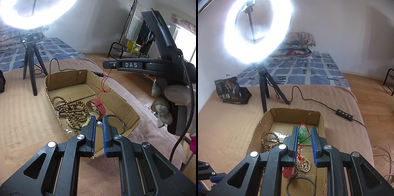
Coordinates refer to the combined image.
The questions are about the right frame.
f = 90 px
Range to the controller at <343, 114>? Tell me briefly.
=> The controller at <343, 114> lies at roughly 0.306 meters from the camera.
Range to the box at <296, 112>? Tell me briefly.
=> The box at <296, 112> lies at roughly 0.274 meters from the camera.
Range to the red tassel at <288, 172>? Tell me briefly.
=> The red tassel at <288, 172> lies at roughly 0.140 meters from the camera.
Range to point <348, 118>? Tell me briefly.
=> Point <348, 118> lies at roughly 0.294 meters from the camera.
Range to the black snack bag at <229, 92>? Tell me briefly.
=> The black snack bag at <229, 92> lies at roughly 0.391 meters from the camera.
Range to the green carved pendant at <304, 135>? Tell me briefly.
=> The green carved pendant at <304, 135> lies at roughly 0.123 meters from the camera.
